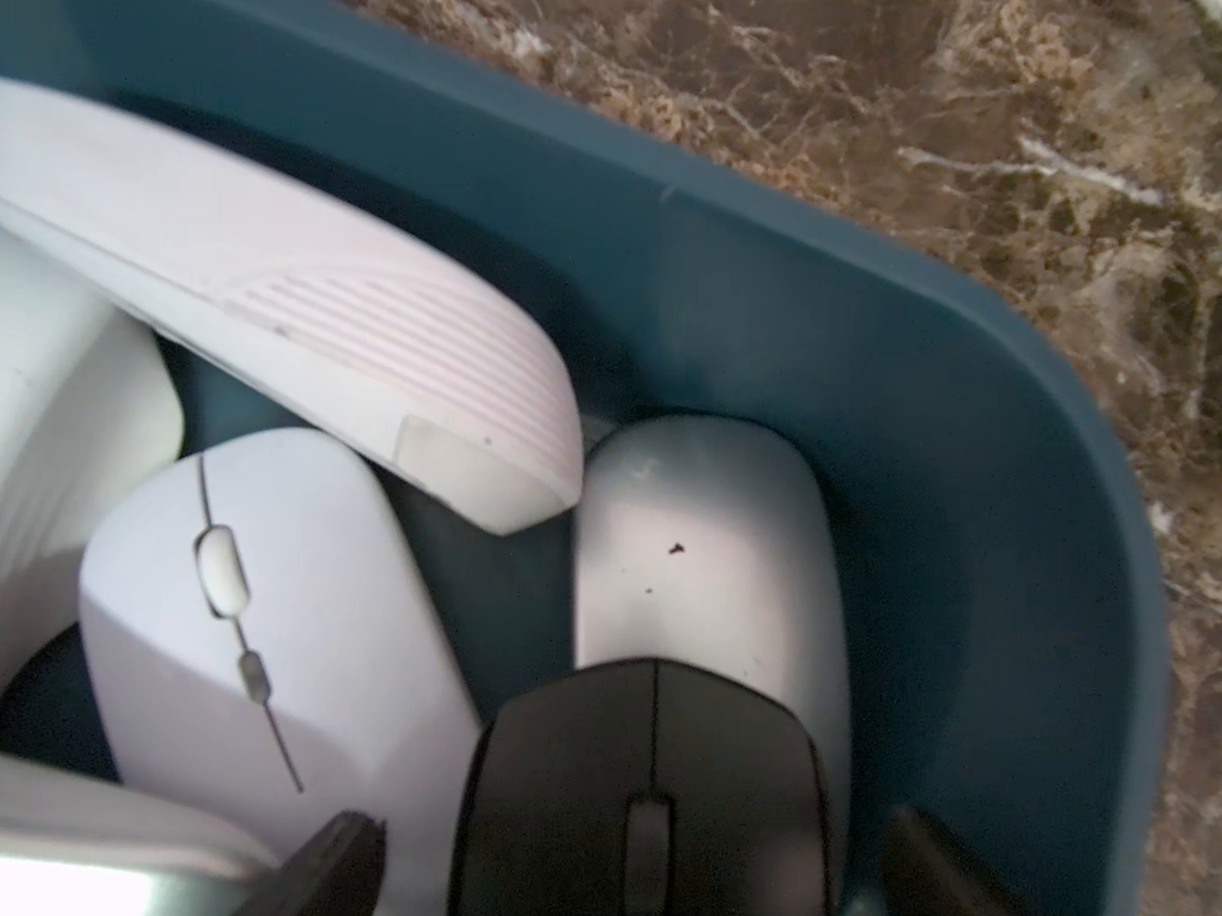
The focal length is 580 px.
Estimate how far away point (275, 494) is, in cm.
10.6
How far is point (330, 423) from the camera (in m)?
0.08
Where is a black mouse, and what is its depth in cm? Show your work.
Position in the image: (639, 903)
Endpoints: (455, 844), (829, 844)
Apparent span = 829 − 455 = 374 px
Real span ≈ 5.3 cm
Depth = focal length × real span / apparent span = 580 × 5.3 / 374 = 8.2 cm
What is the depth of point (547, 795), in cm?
8.1
